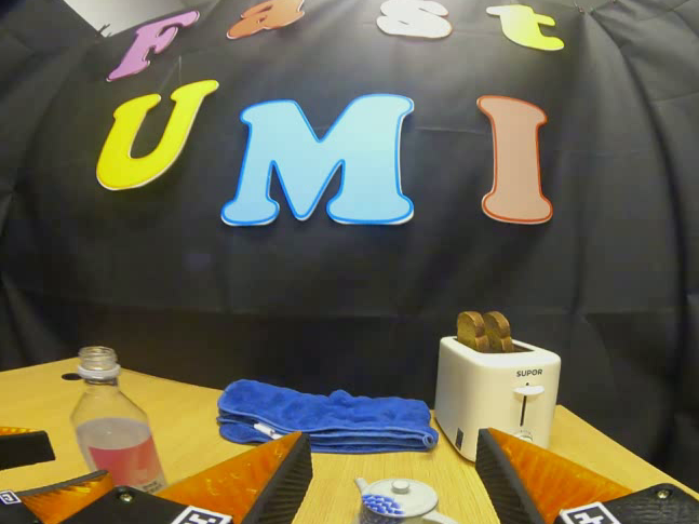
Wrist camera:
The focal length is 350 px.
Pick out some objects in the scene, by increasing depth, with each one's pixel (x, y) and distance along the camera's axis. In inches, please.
white toaster: [515, 392]; 14.5 in
blue towel: [250, 412]; 17.5 in
yellow letter U: [117, 169]; 22.0 in
blue letter M: [363, 143]; 23.1 in

